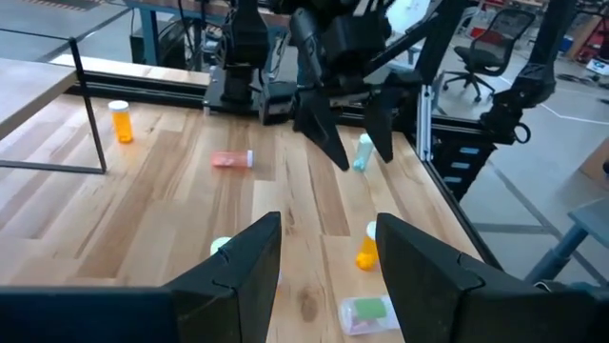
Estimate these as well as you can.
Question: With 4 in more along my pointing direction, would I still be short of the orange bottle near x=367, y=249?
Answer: yes

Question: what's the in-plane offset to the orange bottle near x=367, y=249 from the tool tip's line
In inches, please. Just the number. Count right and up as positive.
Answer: (2.4, -6.1)

